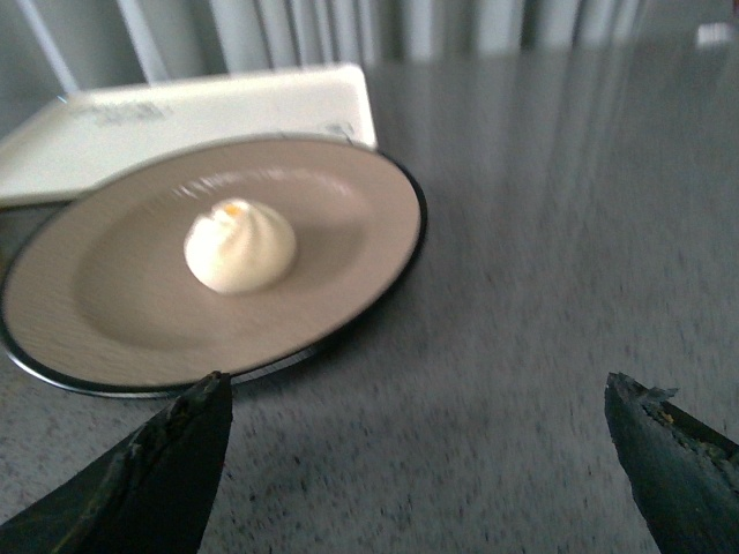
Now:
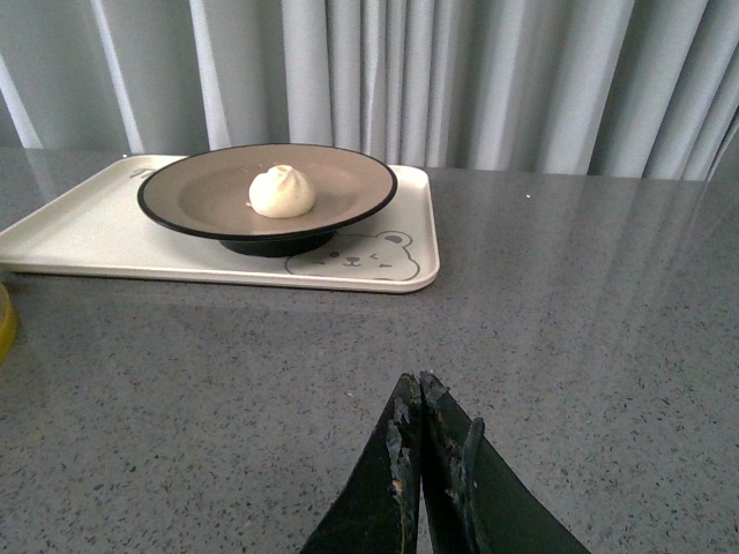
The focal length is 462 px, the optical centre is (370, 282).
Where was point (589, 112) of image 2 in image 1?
out of view
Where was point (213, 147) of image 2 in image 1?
[147, 73]
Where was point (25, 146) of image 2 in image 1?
out of view
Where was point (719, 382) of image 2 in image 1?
[622, 196]
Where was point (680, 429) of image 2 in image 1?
[586, 234]
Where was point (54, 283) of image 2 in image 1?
[22, 214]
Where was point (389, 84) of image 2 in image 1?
out of view
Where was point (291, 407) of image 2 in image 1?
hidden
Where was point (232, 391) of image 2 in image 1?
hidden
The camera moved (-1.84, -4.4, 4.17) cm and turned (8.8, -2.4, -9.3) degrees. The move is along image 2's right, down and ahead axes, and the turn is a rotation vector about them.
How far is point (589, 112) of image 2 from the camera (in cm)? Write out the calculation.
Same point in image 1: out of view, so can't triangulate
Estimated depth ≈ 58.6 cm
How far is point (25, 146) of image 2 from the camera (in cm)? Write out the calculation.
Same point in image 1: out of view, so can't triangulate
Estimated depth ≈ 65.3 cm
